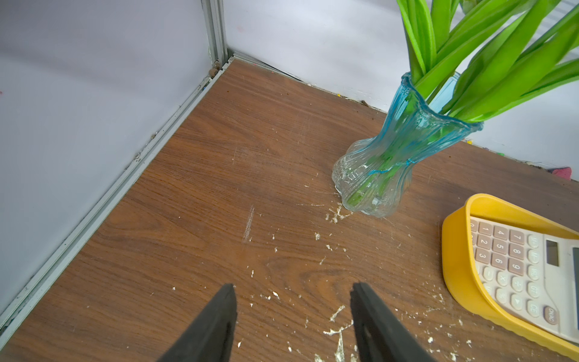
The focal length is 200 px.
If the vase at pixel column 372, row 171 were exchanged with the calculator at pixel column 525, row 261, would the vase at pixel column 372, row 171 have to travel leftward in the camera's view?
(A) no
(B) yes
(A) no
If pixels are streamed from the bottom row upward, does the vase at pixel column 372, row 171 arrive before the calculator at pixel column 525, row 261?
(A) yes
(B) no
(B) no
Sliding a ruler held flat across the picture from its bottom edge upward, which of the vase at pixel column 372, row 171 or the calculator at pixel column 525, row 261 does the ruler reach first?
(A) the calculator
(B) the vase
(A) the calculator
Coming at the calculator at pixel column 525, row 261 from the side opposite the gripper: is that from the right or left in the image?
(A) right
(B) left
(A) right
